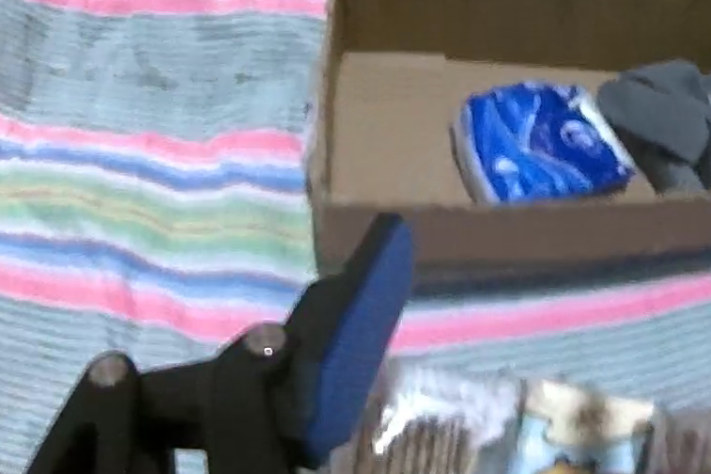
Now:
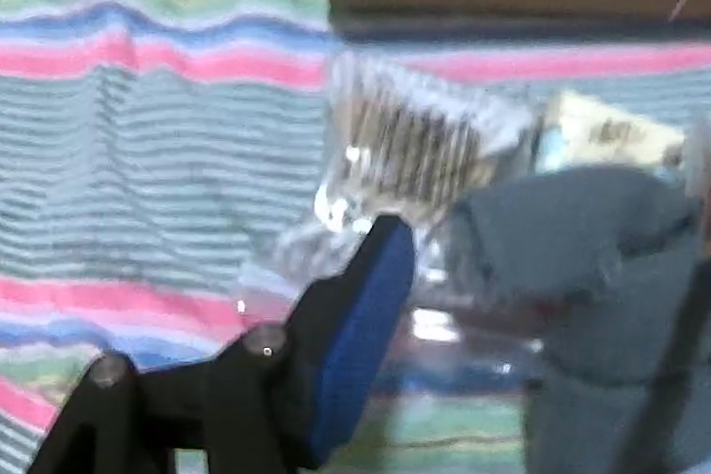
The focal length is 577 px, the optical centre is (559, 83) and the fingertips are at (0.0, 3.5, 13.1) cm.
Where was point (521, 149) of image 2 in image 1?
[506, 437]
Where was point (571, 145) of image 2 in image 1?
[550, 429]
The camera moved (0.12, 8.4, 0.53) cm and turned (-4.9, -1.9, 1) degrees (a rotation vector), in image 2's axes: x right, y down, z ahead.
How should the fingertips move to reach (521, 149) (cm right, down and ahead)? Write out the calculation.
Same point in image 1: (506, 437)
Lens distortion: too large to triangulate
Estimated depth ≈ 17.0 cm
Right of the camera = (x - centre x) * depth / focal length = (521 - 559) * 17.0 / 577 = -1.1 cm
Down from the camera = (y - centre y) * depth / focal length = (149 - 83) * 17.0 / 577 = 1.9 cm
Offset = (right, down, depth) - fingertips = (-1.1, 1.9, 17.0) - (0.0, 3.5, 13.1) = (-1.1, -1.6, 3.9) cm
Would the fingertips close on that exact spot? no
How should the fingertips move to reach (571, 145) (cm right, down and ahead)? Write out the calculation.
Same point in image 1: (550, 429)
Lens distortion: too large to triangulate
Estimated depth ≈ 17.6 cm
Right of the camera = (x - centre x) * depth / focal length = (571 - 559) * 17.6 / 577 = 0.4 cm
Down from the camera = (y - centre y) * depth / focal length = (145 - 83) * 17.6 / 577 = 1.9 cm
Offset = (right, down, depth) - fingertips = (0.4, 1.9, 17.6) - (0.0, 3.5, 13.1) = (0.4, -1.6, 4.5) cm
Would the fingertips close on that exact spot? no
